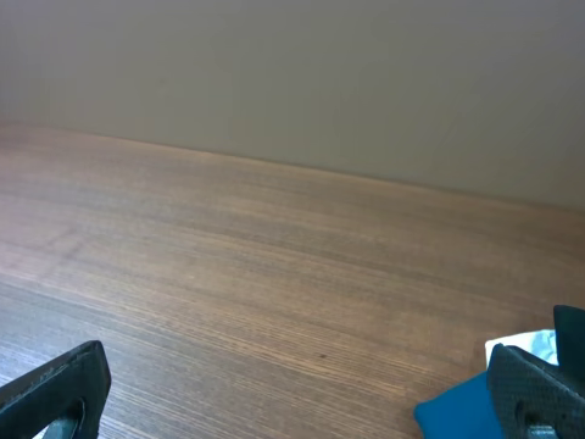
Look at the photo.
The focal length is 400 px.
range to the surface at <156, 137>:
716 millimetres
sensor-to-surface at <319, 88> distance:
573 millimetres
lens-to-surface at <433, 381> distance:
299 millimetres
measured depth of the surface at <356, 264>:
426 millimetres
the surface at <343, 142> or the surface at <83, 121> nearer camera:
the surface at <343, 142>
camera-to-surface at <284, 145> distance:
639 millimetres
point-to-point distance the surface at <343, 142>–the surface at <319, 88>:
87 millimetres
